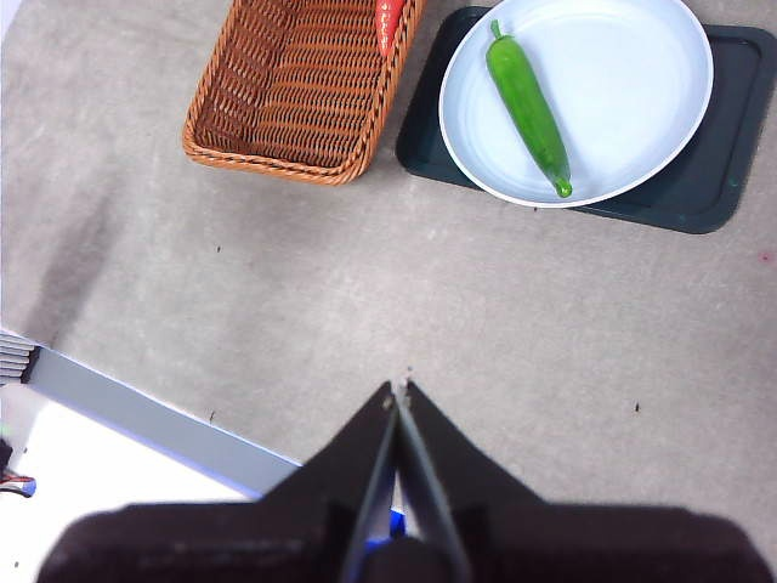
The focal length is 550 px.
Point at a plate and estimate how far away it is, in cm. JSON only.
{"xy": [622, 66], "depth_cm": 42.7}
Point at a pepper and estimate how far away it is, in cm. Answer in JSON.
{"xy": [511, 69], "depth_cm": 42.6}
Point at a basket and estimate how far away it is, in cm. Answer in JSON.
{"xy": [293, 100], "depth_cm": 53.5}
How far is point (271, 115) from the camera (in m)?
0.540
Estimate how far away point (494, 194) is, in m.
0.419
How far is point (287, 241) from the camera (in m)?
0.509
